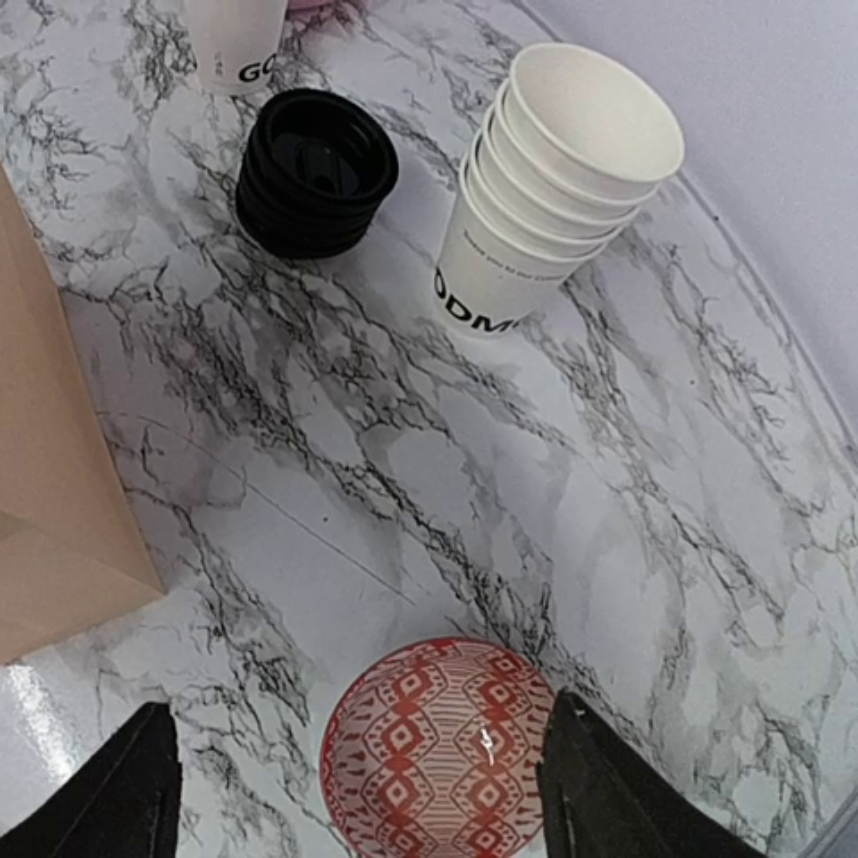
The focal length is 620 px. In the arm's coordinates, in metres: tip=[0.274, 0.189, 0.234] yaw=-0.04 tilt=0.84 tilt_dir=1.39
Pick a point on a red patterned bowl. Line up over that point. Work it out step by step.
Red patterned bowl: pixel (435, 737)
Going straight down, the gripper lands at: (290, 681)
Error right in the image ~ 0.075 m
Error up in the image ~ -0.031 m
Image right, in the arm's axes = (cos(yaw), sin(yaw)) = (cos(-0.04), sin(-0.04)) = (0.999, -0.040)
Image up, in the arm's axes = (-sin(yaw), cos(yaw)) = (0.040, 0.999)
Move = error right * image right + error up * image up = 0.075 * (0.999, -0.040) + (-0.031) * (0.040, 0.999) = (0.074, -0.034) m
Target = tip + move = (0.274, 0.189) + (0.074, -0.034) = (0.348, 0.155) m
Distance to move = sqrt(0.074**2 + (-0.034)**2) = 0.081 m
Lined up before moving (within 0.02 m)? 0.081 >= 0.02, so no
